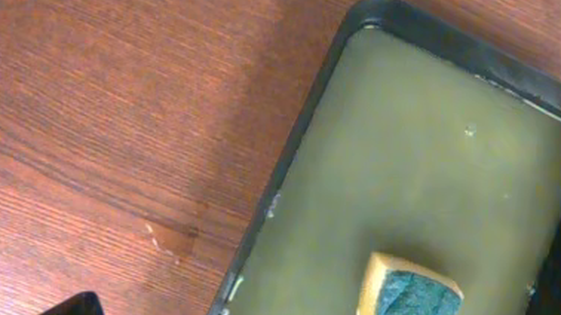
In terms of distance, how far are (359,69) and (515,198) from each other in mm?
131

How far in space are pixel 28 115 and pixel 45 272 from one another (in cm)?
9.0

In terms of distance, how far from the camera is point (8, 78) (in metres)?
0.298

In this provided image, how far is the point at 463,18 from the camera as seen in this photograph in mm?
304

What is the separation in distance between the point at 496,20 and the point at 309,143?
152mm

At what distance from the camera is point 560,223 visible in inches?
11.50

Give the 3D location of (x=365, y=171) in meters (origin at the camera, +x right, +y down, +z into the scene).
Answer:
(0.054, 0.009, 0.296)

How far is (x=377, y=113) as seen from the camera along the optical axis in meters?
0.297

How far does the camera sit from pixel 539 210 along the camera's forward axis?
0.970 feet

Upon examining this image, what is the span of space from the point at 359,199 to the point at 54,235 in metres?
0.178

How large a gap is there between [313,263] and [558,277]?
0.151 metres

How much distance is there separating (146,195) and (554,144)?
26.0cm

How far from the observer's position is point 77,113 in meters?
0.298

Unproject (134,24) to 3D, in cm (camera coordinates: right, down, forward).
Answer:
(-8.6, -8.0, 30.1)

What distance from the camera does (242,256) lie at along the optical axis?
281mm

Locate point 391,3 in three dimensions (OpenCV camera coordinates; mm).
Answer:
(62, -86, 262)

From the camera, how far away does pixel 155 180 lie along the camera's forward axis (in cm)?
29.8

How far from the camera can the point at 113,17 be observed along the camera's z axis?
0.301 m
